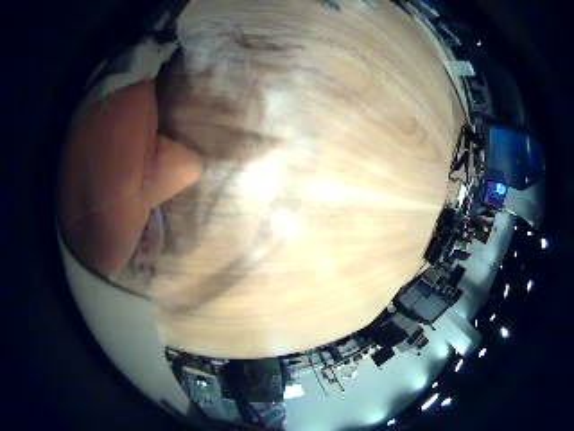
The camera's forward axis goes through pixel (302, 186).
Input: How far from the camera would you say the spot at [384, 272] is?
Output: It's roughly 14.0 centimeters from the lens.
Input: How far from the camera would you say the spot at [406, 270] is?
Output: It's roughly 17.6 centimeters from the lens.
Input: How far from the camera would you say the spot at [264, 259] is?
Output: It's roughly 7.9 centimeters from the lens.
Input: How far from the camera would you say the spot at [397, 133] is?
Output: It's roughly 8.5 centimeters from the lens.
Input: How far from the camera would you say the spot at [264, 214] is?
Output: It's roughly 7.1 centimeters from the lens.
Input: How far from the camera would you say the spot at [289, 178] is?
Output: It's roughly 7.0 centimeters from the lens.
